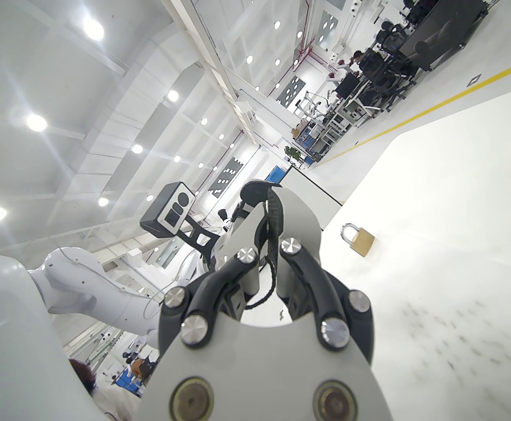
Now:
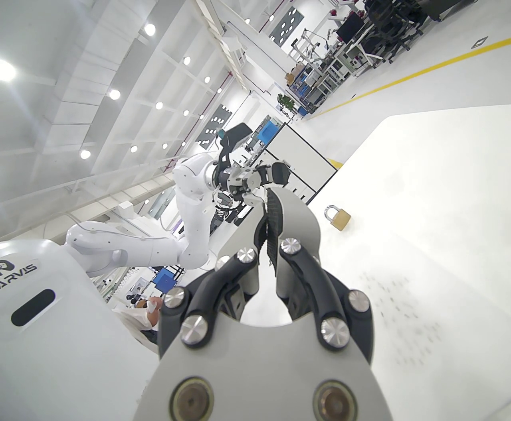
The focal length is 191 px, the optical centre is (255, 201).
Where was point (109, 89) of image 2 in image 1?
[133, 145]
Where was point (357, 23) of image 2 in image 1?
[353, 82]
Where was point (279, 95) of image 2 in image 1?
[286, 147]
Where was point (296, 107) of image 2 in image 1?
[302, 157]
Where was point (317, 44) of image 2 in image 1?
[319, 102]
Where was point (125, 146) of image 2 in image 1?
[142, 195]
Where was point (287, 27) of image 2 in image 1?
[291, 92]
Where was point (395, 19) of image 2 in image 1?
[389, 74]
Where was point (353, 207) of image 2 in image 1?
[373, 226]
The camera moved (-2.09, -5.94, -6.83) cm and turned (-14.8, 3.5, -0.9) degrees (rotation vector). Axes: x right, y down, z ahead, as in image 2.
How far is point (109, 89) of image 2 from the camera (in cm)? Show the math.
Match in image 1: (133, 145)
Lens distortion: too large to triangulate
Estimated depth: about 315.6 cm
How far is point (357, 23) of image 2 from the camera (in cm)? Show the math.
Match in image 1: (353, 82)
Lens distortion: too large to triangulate
Estimated depth: about 363.3 cm
